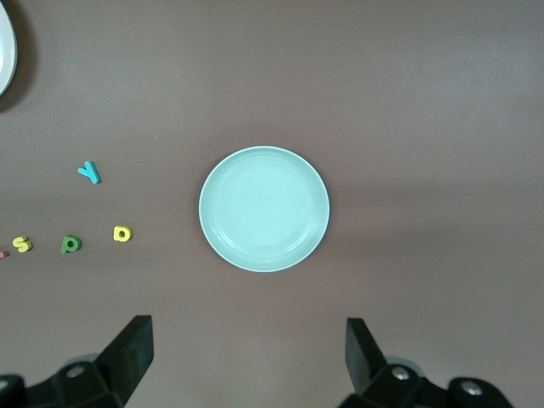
Prompt: how wide the blue plate is?
Response: 198 millimetres

